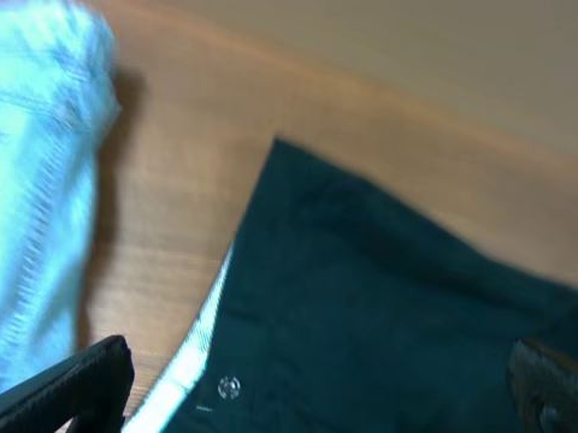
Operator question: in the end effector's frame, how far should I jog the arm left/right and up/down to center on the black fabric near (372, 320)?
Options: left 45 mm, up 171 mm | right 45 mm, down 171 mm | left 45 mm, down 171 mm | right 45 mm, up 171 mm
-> right 45 mm, down 171 mm
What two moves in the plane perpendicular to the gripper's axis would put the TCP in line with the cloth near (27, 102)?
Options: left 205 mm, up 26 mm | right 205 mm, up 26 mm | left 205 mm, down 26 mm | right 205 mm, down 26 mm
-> left 205 mm, up 26 mm
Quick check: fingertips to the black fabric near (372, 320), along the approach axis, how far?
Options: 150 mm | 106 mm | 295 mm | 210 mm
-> 210 mm
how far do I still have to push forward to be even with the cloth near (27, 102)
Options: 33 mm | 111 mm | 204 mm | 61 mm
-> 204 mm
